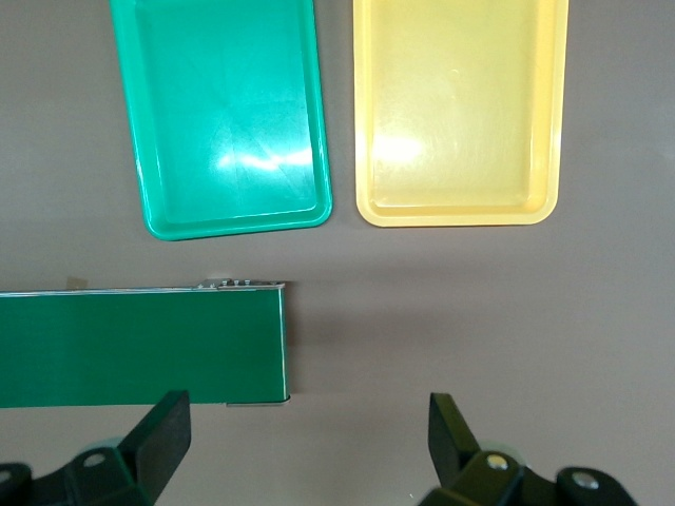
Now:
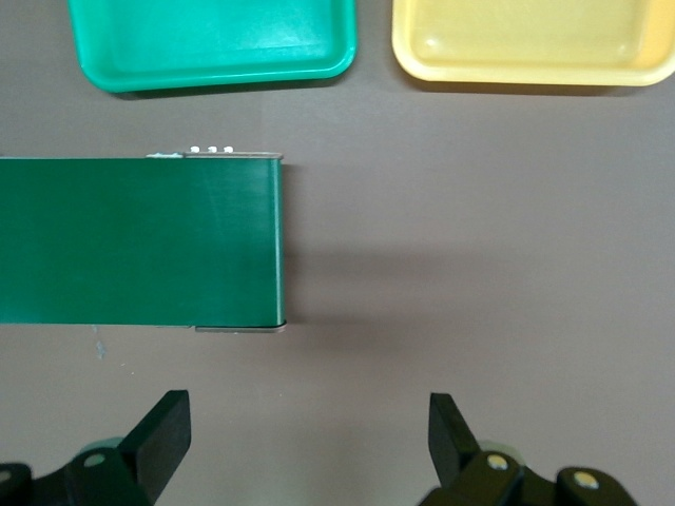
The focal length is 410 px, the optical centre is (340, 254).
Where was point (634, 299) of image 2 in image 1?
[549, 368]
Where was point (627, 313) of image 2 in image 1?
[544, 378]
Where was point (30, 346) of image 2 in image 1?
[101, 416]
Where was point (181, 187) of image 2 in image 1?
[216, 309]
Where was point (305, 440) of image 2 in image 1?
[307, 483]
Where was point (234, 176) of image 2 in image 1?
[252, 301]
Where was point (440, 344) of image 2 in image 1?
[406, 406]
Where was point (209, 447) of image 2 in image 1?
[234, 491]
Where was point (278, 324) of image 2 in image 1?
[285, 399]
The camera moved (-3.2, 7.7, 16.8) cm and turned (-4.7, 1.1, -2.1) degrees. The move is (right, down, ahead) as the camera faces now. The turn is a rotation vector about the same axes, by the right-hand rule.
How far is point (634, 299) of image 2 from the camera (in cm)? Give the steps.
Match in image 1: (549, 368)
Lens distortion: small
Corrected for the turn = (549, 368) rotated by (4.7, -1.1, 2.1) degrees = (532, 339)
Parallax in x = 532 - 634 = -102 px
Pixels from centre = 532 - 340 = 192 px
Depth = (focal length * move right - pixels from centre * move ahead) / parallax = (410 * (-3.2) - 192 * 16.8) / (-102) = (-1312 - 3225.6) / (-102) = -4537.6 / (-102) = 44.5 cm
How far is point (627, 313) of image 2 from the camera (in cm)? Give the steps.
Match in image 1: (544, 378)
Lens distortion: small
Corrected for the turn = (544, 378) rotated by (4.7, -1.1, 2.1) degrees = (526, 348)
Parallax in x = 526 - 627 = -101 px
Pixels from centre = 526 - 340 = 186 px
Depth = (focal length * move right - pixels from centre * move ahead) / parallax = (410 * (-3.2) - 186 * 16.8) / (-101) = (-1312 - 3124.8) / (-101) = -4436.8 / (-101) = 43.9 cm
